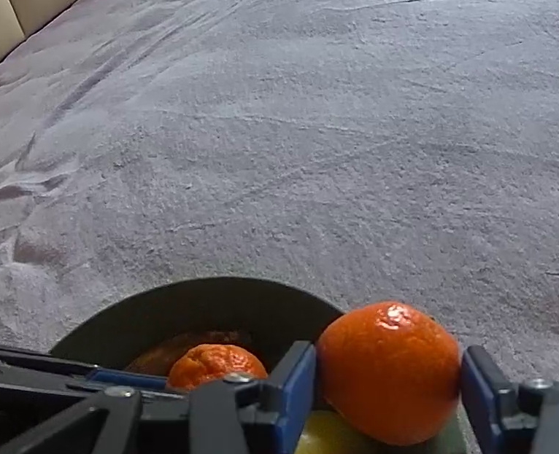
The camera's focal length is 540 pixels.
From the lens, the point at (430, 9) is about 564mm away.
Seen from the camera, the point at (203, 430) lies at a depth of 83mm.
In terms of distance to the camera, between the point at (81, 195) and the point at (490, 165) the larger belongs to the point at (81, 195).
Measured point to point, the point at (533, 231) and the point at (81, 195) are 394mm apart.
